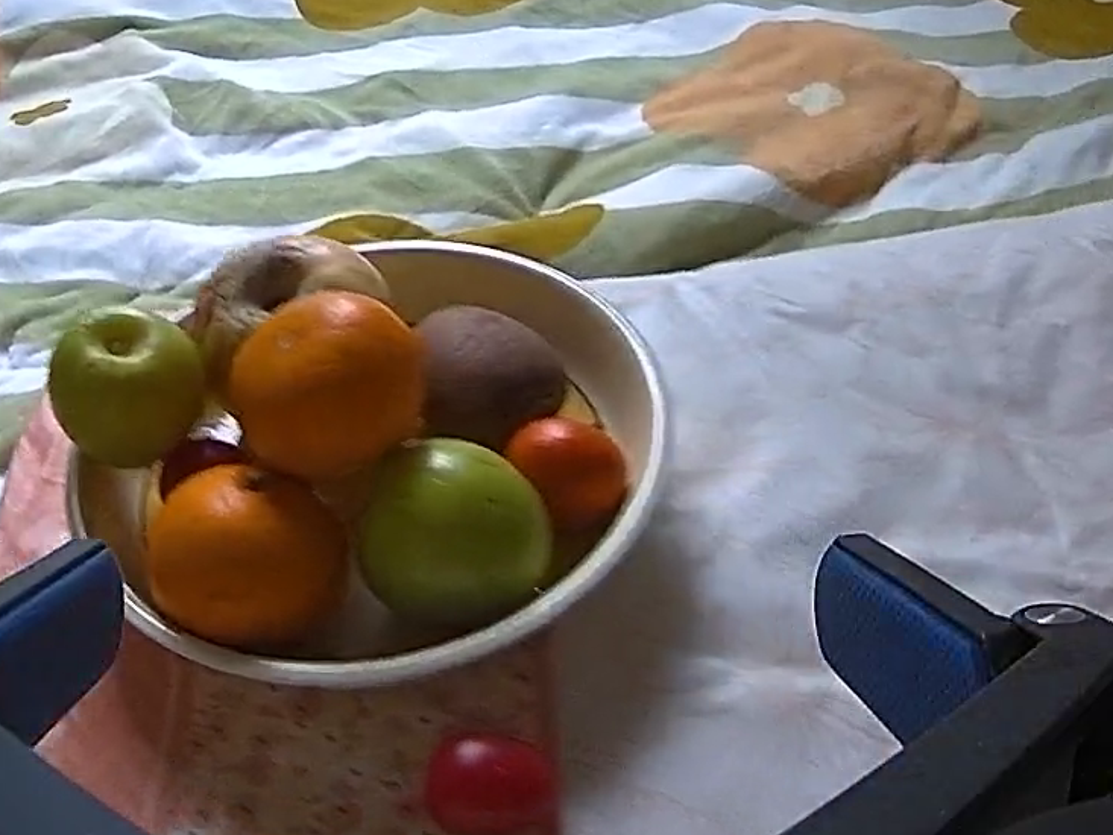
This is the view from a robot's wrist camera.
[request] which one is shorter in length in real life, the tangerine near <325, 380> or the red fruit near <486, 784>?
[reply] the red fruit
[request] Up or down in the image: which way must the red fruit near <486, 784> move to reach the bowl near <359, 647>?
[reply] up
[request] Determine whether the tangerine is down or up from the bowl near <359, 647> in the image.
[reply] up
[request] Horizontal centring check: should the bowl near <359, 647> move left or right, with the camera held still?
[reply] right
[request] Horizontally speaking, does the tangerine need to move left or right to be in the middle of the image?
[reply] right
